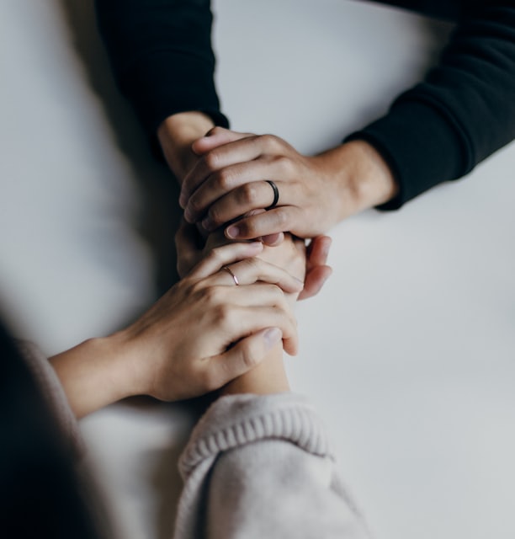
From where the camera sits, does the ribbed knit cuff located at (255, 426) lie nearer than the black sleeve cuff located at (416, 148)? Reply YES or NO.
YES.
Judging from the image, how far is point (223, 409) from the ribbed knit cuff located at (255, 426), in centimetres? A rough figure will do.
I get 3 cm.
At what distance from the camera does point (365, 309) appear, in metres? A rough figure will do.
About 0.81 m from the camera.
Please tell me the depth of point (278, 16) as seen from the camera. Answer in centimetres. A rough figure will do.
I'd say 104 cm.
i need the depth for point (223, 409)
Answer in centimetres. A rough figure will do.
The depth is 69 cm.
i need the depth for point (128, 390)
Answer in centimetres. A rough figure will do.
It's about 72 cm away.
